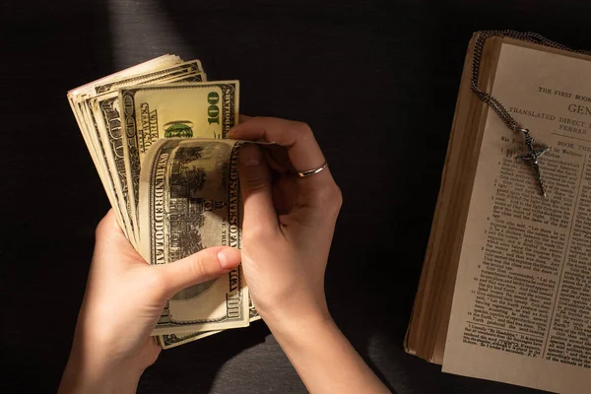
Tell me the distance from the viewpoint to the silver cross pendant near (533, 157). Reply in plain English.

Looks like 0.451 m.

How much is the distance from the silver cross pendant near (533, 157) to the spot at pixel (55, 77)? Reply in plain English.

0.303 m or so.

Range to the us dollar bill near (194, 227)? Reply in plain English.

It's about 0.434 m away.

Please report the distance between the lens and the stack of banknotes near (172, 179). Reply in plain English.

0.425 m.

